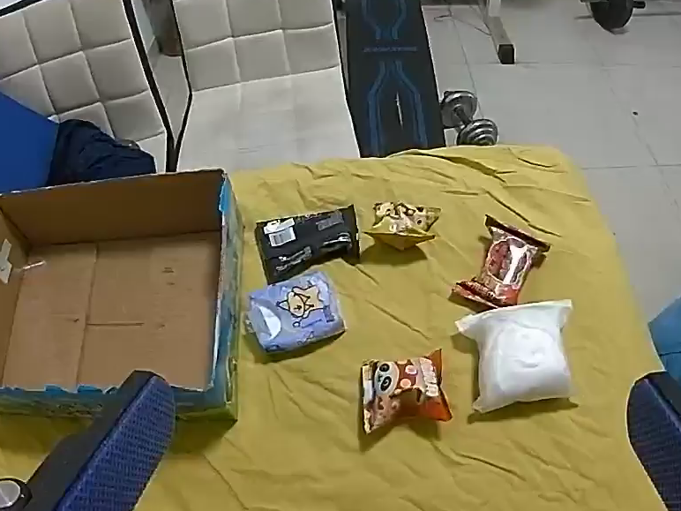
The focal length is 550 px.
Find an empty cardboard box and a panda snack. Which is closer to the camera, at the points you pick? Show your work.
Empty cardboard box: pixel (105, 302), depth ~ 57.8 cm
Panda snack: pixel (405, 387), depth ~ 49.9 cm
Compare the depths: 49.9 < 57.8
Closer: panda snack
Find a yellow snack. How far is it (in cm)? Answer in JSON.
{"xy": [400, 225], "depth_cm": 62.1}
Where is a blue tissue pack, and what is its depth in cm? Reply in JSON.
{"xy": [296, 324], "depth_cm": 55.0}
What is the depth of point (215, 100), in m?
1.268
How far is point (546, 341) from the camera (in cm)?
52.9
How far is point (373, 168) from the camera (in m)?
0.712
